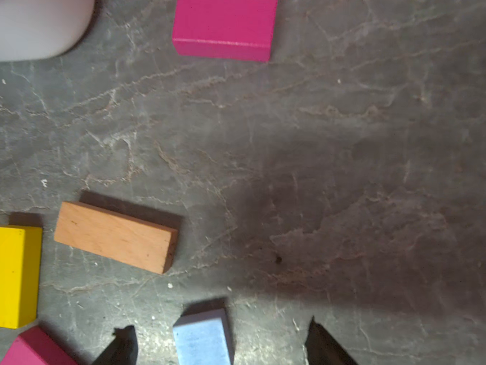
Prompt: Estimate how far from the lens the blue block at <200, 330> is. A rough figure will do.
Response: 138 mm

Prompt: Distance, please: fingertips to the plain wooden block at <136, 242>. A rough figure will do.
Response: 78 mm

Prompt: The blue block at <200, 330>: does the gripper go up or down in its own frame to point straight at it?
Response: down

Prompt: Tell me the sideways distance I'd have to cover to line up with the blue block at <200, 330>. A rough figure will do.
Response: left: 11 mm

